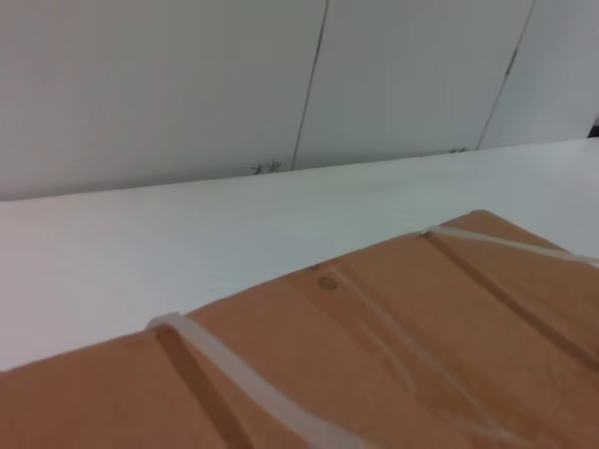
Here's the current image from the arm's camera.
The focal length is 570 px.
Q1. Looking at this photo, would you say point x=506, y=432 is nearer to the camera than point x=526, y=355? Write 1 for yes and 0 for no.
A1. 1

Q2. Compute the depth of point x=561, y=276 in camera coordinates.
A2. About 517 millimetres.

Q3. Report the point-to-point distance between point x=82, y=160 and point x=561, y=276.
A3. It comes to 438 millimetres.

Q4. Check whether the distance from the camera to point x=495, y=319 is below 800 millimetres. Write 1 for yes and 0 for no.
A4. 1

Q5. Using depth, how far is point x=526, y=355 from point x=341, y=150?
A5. Roughly 326 millimetres in a straight line.

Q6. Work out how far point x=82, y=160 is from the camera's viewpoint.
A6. Depth: 504 millimetres.

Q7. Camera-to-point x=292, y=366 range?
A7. Point x=292, y=366 sits about 355 millimetres away.

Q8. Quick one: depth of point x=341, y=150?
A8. Close to 658 millimetres.

